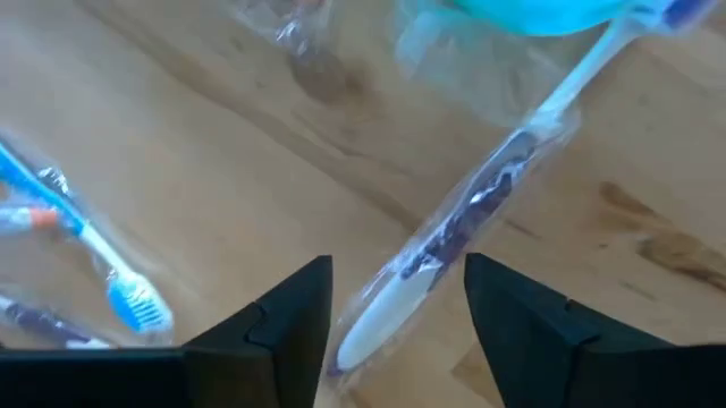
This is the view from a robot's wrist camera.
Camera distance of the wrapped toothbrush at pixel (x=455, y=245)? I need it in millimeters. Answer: 126 mm from the camera.
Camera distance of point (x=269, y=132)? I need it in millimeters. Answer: 140 mm from the camera.
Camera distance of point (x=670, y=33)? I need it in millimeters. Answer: 95 mm from the camera.
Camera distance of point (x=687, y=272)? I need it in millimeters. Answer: 106 mm from the camera.
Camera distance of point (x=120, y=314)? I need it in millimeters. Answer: 182 mm from the camera.
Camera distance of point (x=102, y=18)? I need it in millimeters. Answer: 153 mm from the camera.
